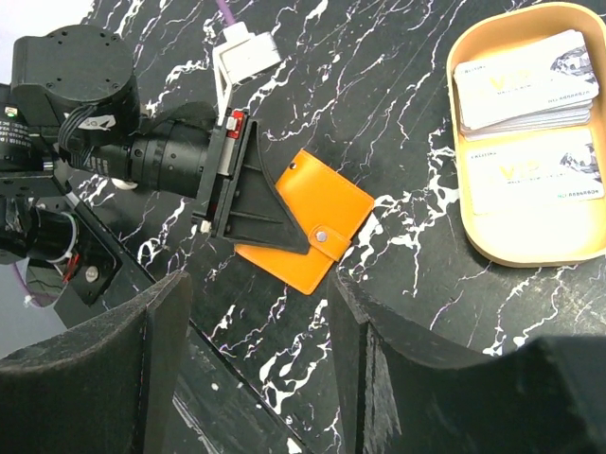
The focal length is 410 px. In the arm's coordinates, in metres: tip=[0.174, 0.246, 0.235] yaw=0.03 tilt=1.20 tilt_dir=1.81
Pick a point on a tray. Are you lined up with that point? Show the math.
Tray: pixel (552, 235)
Going straight down, the gripper lands at: (390, 315)
Error right in the picture: about 0.123 m
Error up in the picture: about 0.052 m
Picture right, in the arm's axes = (cos(yaw), sin(yaw)) = (cos(0.03), sin(0.03)) = (1.000, 0.030)
Picture up, in the arm's axes = (-sin(yaw), cos(yaw)) = (-0.030, 1.000)
Move = error right * picture right + error up * picture up = 0.123 * (1.000, 0.030) + 0.052 * (-0.030, 1.000) = (0.121, 0.056) m
New position = tip + move = (0.174, 0.246) + (0.121, 0.056) = (0.295, 0.302) m
Distance to move = sqrt(0.121^2 + 0.056^2) = 0.133 m
Lined up (within 0.02 m)? 0.133 >= 0.02, so no
